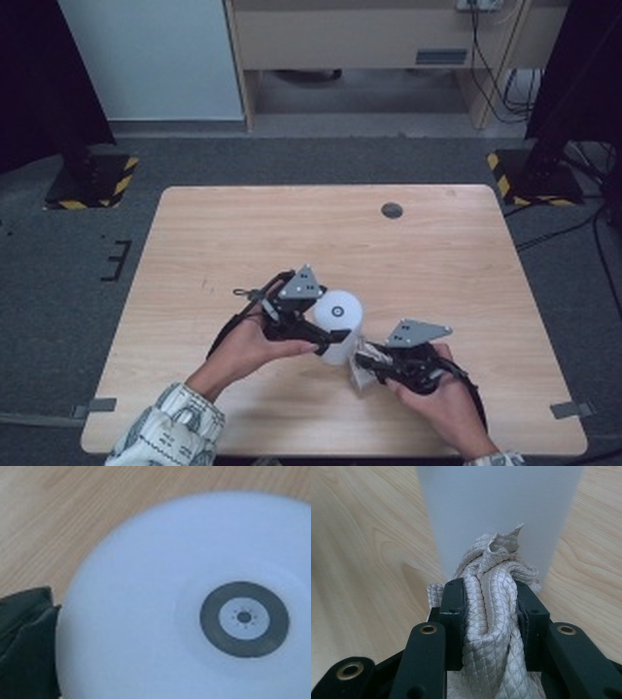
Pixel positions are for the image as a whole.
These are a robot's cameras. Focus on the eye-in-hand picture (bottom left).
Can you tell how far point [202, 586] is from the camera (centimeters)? 9 cm
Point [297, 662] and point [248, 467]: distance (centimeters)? 25 cm
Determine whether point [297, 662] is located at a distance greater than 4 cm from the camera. yes
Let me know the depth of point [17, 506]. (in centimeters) 29 cm
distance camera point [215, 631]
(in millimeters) 81 mm
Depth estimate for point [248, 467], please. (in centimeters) 31 cm
